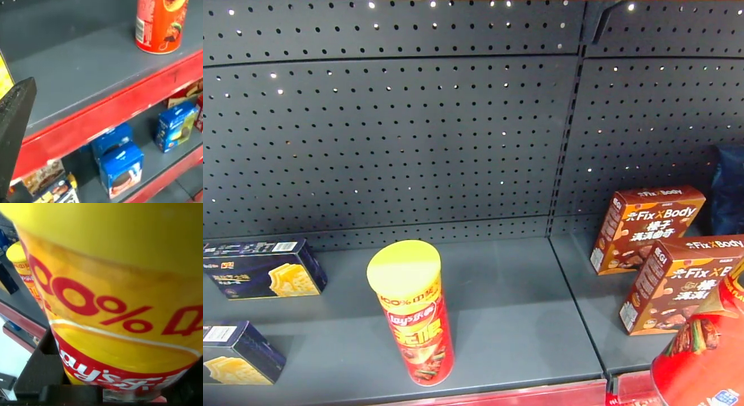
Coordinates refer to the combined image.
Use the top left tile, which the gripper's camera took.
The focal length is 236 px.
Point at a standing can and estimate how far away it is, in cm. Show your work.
Location: (163, 7)
Edge pixels: (137, 8), (186, 11)
Apparent size = sqrt((186 - 137)**2 + (11 - 8)**2) = 49 px
True size ~ 6.2 cm
Depth = focal length * true size / apparent size = 236 * 6.2 / 49 = 29.9 cm
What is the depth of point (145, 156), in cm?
65.0
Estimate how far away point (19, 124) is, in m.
0.10
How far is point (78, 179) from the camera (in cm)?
60.3
